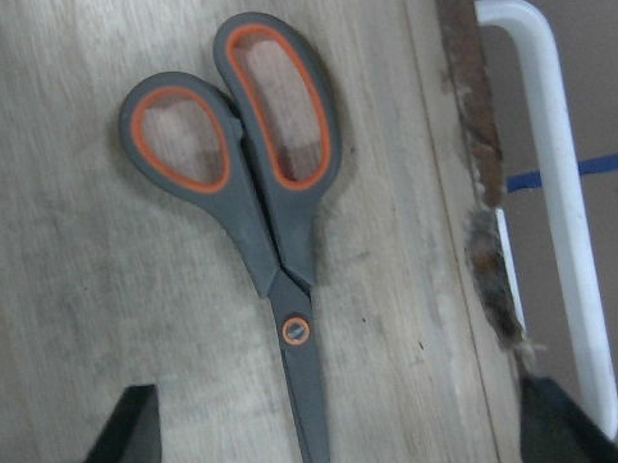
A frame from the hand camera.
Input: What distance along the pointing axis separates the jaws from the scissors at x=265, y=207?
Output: 0.071m.
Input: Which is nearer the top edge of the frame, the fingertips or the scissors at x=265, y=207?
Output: The scissors at x=265, y=207.
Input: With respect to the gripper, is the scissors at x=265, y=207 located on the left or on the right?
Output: Left.
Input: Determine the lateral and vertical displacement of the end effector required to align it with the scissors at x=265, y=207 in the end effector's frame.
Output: Left 0.023m, up 0.039m.
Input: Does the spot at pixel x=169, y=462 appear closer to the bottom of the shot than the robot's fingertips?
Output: Yes.
